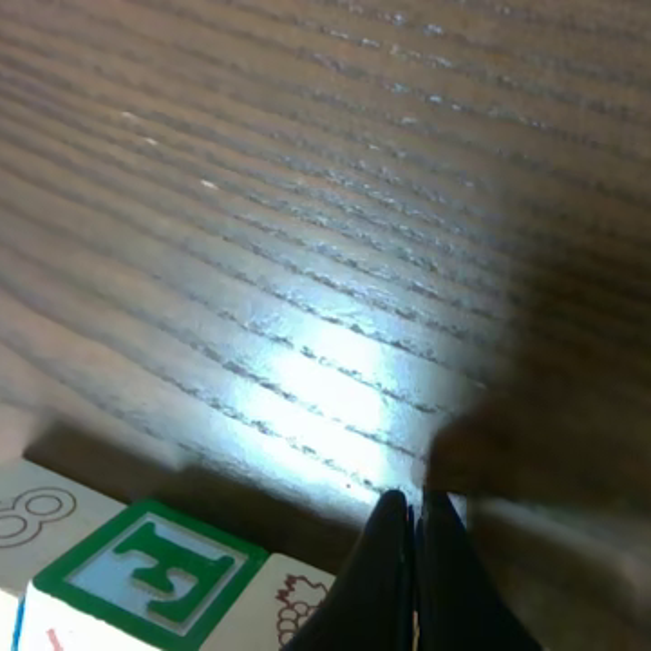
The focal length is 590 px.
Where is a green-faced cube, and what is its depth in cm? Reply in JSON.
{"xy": [145, 584], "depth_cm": 9.8}
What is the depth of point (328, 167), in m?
0.098
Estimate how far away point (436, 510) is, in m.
0.082
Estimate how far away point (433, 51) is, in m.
0.091
